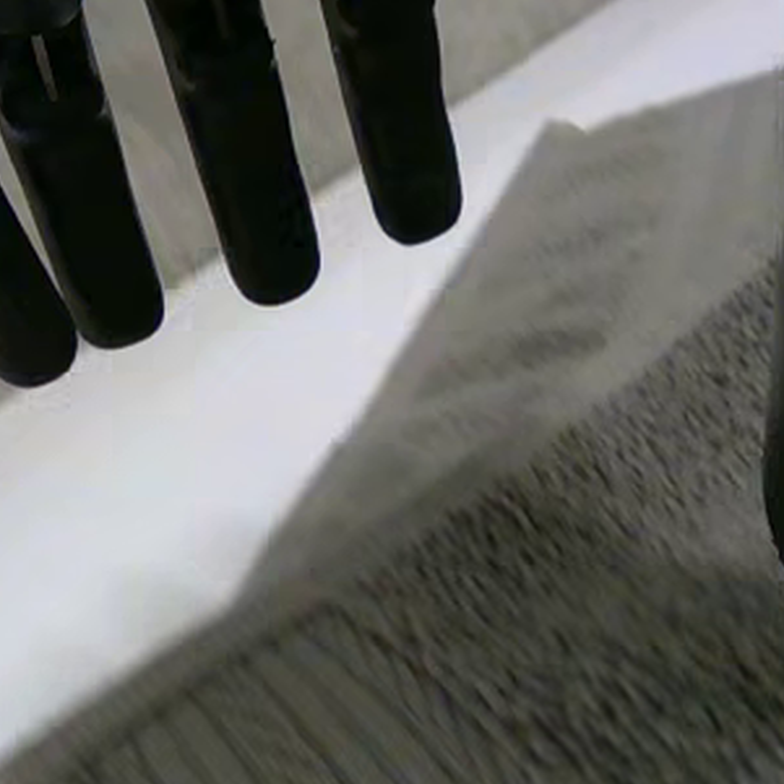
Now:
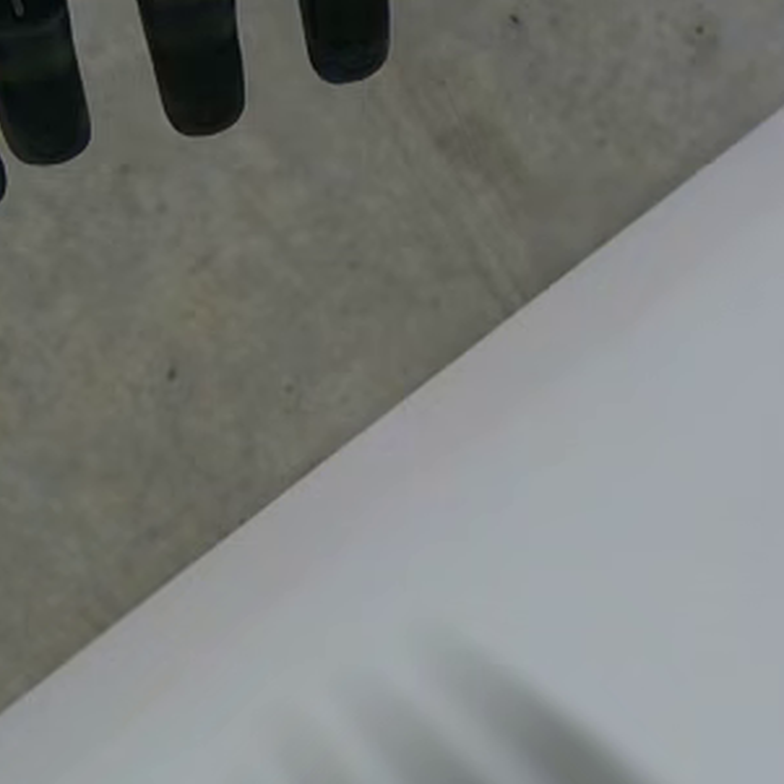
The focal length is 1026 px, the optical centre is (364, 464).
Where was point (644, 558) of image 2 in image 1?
[221, 581]
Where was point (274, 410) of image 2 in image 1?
out of view
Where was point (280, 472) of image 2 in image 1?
out of view
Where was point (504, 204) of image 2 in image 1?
[169, 159]
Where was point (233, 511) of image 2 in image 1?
out of view
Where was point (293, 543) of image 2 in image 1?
out of view
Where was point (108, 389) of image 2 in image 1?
out of view
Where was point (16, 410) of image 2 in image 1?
out of view
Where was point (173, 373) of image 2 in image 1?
out of view
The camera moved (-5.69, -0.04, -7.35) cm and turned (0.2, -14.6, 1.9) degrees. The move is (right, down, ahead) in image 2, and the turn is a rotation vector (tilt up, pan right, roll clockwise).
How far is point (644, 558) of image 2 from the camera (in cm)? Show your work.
Same point in image 1: (221, 581)
Lens distortion: small
Corrected for the turn = (221, 581) rotated by (-0.2, 14.6, -1.9) degrees = (488, 585)
Parallax in x = 488 - 644 = -156 px
Pixels from centre = 488 - 364 = 124 px
Depth = (focal length * move right - pixels from centre * move ahead) / parallax = (1026 * (-5.69) - 124 * (-7.35)) / (-156) = (-5837.94 - (-911.4)) / (-156) = -4926.54 / (-156) = 31.6 cm
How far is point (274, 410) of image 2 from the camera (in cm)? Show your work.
Same point in image 1: out of view, so can't triangulate
Depth by eye: about 63.5 cm
